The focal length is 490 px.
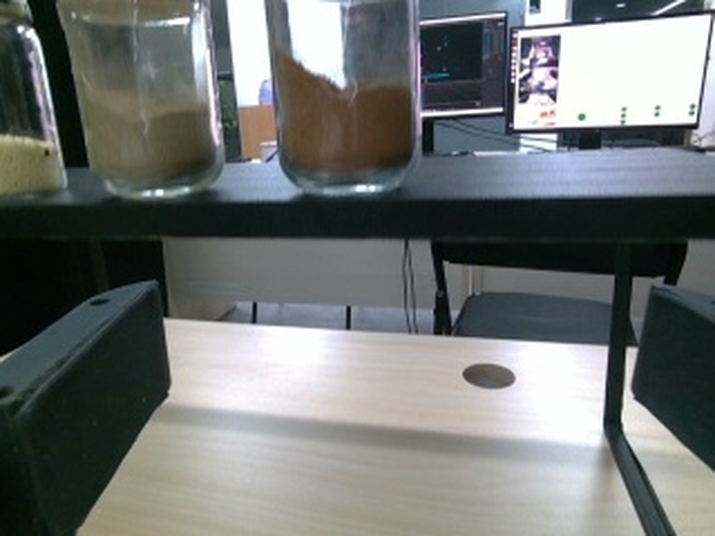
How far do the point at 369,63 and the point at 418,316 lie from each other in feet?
4.93

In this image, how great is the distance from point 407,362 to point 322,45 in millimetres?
393

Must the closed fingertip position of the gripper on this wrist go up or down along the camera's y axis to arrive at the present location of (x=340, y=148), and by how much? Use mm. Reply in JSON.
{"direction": "up", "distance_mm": 50}

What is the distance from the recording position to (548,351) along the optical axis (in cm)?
52.2

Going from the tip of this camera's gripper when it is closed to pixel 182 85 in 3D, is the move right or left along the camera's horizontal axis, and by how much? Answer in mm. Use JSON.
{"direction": "left", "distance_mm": 81}

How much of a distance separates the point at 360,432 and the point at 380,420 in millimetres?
22

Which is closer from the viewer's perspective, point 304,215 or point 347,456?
point 304,215

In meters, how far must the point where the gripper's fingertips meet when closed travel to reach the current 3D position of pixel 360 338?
0.47

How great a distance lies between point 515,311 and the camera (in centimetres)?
115.2

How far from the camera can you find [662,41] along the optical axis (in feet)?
4.95

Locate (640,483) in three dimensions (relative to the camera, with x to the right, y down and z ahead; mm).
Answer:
(189, 144, 324)

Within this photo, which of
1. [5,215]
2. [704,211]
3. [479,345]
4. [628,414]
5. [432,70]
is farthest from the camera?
[432,70]

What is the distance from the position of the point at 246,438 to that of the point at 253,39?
483.9 cm

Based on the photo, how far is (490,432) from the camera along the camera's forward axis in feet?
1.29

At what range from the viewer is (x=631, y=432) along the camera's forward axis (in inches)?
15.16

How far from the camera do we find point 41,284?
149.0 cm

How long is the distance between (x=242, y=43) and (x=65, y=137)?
3633 millimetres

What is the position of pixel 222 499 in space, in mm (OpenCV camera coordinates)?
(-93, 160, 334)

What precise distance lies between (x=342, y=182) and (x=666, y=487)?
0.32m

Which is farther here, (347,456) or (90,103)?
(347,456)

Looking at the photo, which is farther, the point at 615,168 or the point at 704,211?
the point at 615,168

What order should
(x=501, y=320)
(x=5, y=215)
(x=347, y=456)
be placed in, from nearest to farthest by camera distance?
1. (x=5, y=215)
2. (x=347, y=456)
3. (x=501, y=320)

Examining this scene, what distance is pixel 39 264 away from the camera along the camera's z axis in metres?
1.48

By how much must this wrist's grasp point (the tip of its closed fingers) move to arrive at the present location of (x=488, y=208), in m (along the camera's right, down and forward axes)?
(0.038, -0.027, 0.059)

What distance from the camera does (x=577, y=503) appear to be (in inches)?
12.45

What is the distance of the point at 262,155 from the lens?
1.79 m

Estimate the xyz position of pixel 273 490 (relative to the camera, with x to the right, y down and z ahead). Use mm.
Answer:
(-59, 157, 341)
